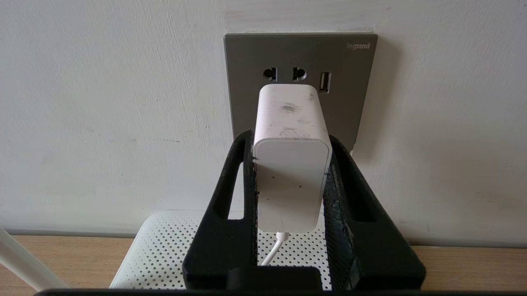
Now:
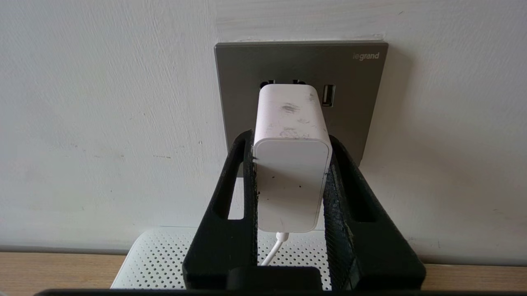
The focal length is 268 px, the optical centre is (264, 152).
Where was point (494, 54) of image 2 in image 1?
[471, 45]
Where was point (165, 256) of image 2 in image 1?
[174, 239]
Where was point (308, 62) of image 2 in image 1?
[307, 51]
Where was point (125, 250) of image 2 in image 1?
[132, 234]
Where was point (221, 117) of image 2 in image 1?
[227, 103]
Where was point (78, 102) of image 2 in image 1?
[95, 89]
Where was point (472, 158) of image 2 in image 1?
[455, 143]
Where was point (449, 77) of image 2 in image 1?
[432, 67]
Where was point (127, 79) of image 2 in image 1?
[142, 67]
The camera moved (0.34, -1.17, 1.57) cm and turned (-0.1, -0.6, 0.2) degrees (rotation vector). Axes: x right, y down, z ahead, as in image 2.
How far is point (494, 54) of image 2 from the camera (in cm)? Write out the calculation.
In image 1: (471, 45)
Lens distortion: small
With the camera's turn undone = (471, 45) rotated by (0.1, 0.6, -0.2) degrees = (475, 43)
Shift in x = 475 - 494 = -19 px
Pixels from centre = 475 - 264 = 211 px
Depth = (focal length * move right - pixels from centre * move ahead) / shift = (268 * 0.34 - 211 * 1.57) / (-19) = (91.12 - 331.27) / (-19) = -240.15 / (-19) = 12.6 cm
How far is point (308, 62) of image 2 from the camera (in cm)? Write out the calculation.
In image 1: (307, 51)
Lens distortion: small
With the camera's turn undone = (307, 51) rotated by (0.1, 0.6, -0.2) degrees = (310, 50)
Shift in y = 50 - 62 = -12 px
Pixels from centre = 50 - 152 = -102 px
Depth = (focal length * move down - pixels from centre * move ahead) / shift = (268 * (-1.17) - (-102) * 1.57) / (-12) = (-313.56 - (-160.14)) / (-12) = -153.42 / (-12) = 12.8 cm
